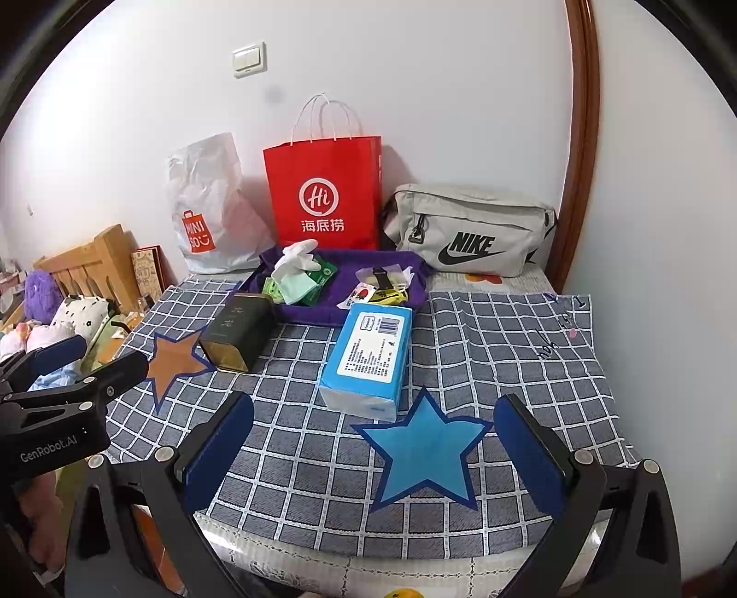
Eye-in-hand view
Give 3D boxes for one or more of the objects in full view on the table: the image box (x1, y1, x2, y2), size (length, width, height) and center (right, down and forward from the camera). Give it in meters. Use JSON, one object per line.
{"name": "blue tissue pack", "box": [319, 303, 413, 422], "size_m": [0.148, 0.090, 0.058], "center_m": [0.004, 0.081, 0.363]}

